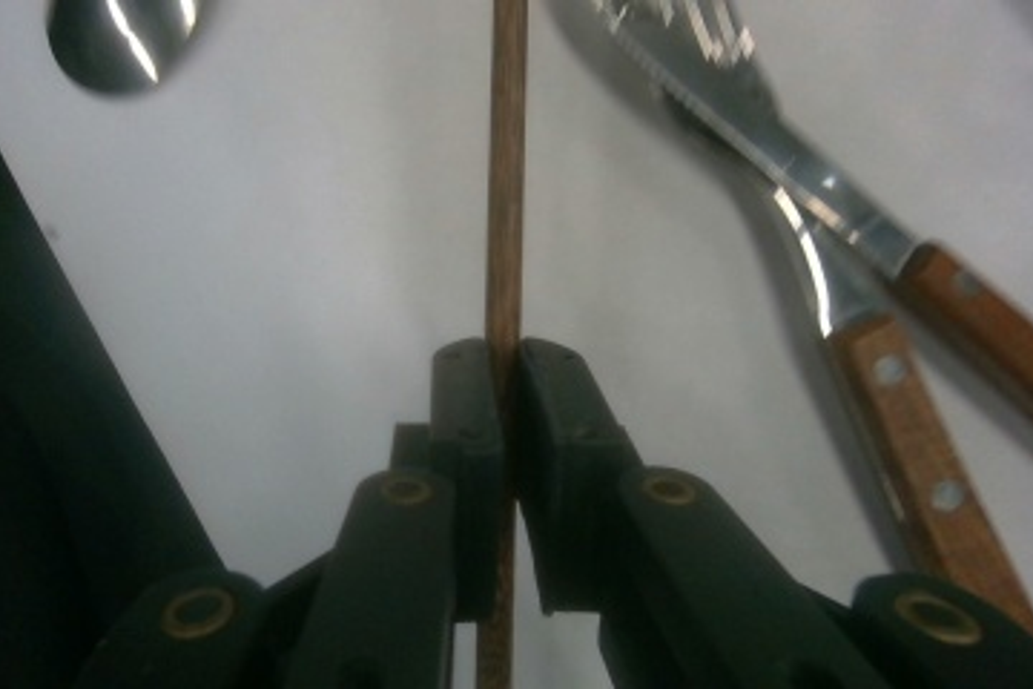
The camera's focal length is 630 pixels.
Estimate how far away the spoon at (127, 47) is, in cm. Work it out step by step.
Actual span ≈ 3.2 cm
Endpoints: (53, 47), (185, 47)
Span in pixels = 185 − 53 = 132 px
Depth = focal length × actual span / span in pixels = 630 × 3.2 / 132 = 15.3 cm
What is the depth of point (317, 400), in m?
0.141
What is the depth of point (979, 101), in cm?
14.2
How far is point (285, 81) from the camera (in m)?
0.148
